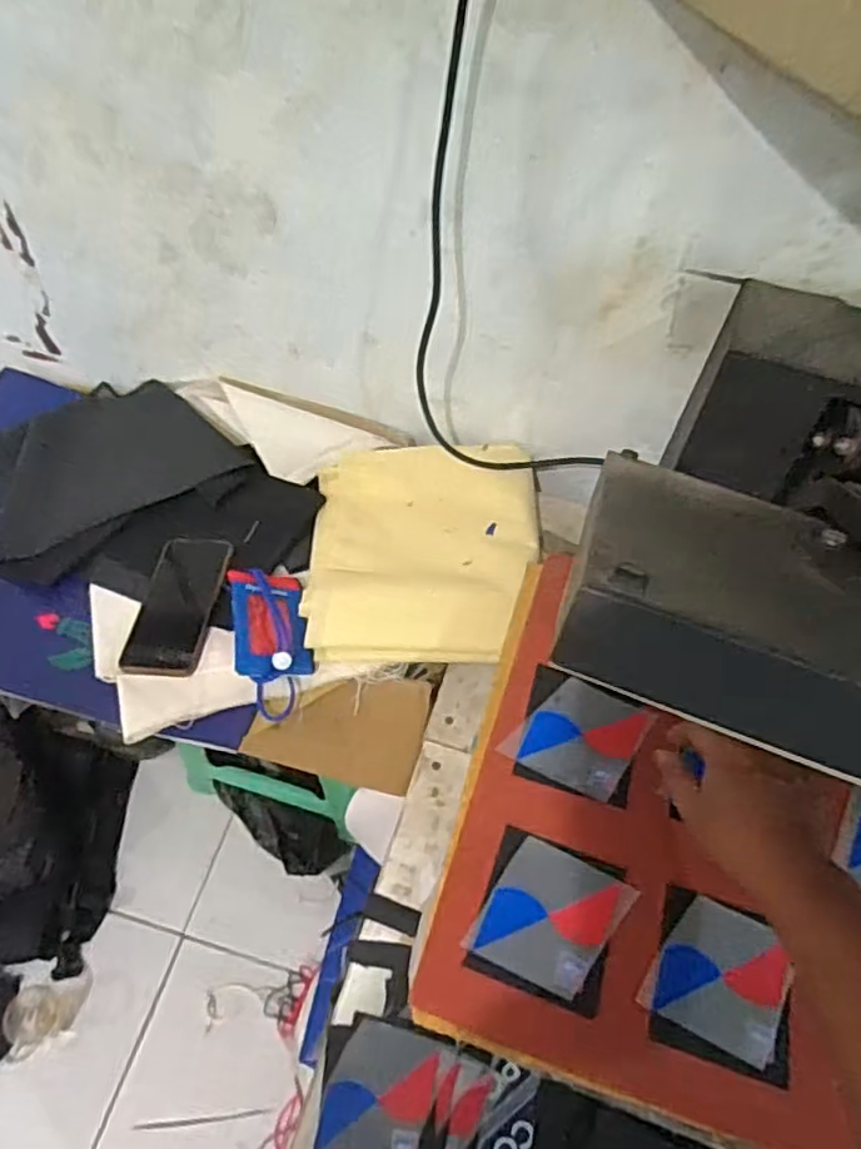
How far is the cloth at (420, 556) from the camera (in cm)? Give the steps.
Opposite edges: (310, 554), (539, 554)
Real size ≈ 25.2 cm
Apparent size = 539 − 310 = 229 px
Focal length ≈ 740 px
Distance from the camera = focal length × real size / apparent size = 740 × 25.2 / 229 = 81.4 cm
